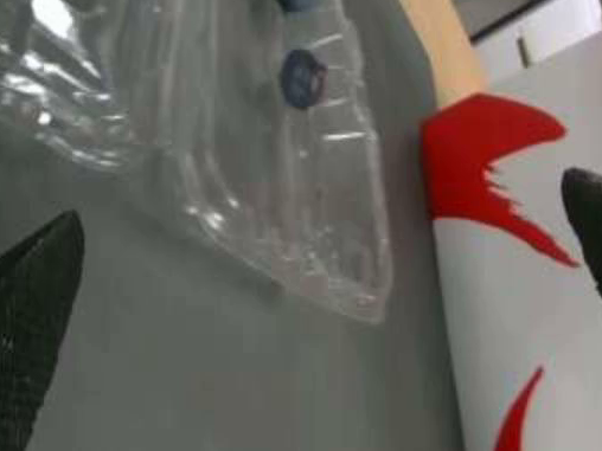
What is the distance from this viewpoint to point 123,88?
0.564ft

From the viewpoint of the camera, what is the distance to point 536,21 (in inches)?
125.24

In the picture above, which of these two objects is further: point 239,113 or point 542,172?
point 542,172

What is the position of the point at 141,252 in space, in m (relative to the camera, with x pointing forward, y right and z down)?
(0.163, -0.045, 0.006)

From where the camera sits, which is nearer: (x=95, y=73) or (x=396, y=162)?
(x=95, y=73)

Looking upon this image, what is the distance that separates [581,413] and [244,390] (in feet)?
0.656

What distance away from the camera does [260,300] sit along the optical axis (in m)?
0.208

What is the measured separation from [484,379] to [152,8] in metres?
0.252

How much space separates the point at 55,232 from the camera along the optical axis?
107 mm

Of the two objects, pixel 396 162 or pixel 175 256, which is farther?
pixel 396 162

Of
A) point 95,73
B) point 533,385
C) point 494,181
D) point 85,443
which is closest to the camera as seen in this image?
point 85,443

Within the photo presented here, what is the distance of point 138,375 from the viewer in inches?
5.95

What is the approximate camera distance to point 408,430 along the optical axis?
0.286 metres

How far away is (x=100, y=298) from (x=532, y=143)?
0.307 metres

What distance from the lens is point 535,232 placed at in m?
0.350

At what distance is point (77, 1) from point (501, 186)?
0.290m

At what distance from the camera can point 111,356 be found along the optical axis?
14.6cm

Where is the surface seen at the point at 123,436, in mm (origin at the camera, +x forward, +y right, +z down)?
(143, -43, 38)

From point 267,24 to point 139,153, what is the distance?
0.373 feet

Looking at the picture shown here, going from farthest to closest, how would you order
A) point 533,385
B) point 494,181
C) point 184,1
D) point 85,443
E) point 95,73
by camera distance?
point 494,181, point 533,385, point 184,1, point 95,73, point 85,443

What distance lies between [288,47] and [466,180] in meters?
0.174

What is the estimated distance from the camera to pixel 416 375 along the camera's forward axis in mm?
313

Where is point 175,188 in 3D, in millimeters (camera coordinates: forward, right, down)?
(182, -40, -9)
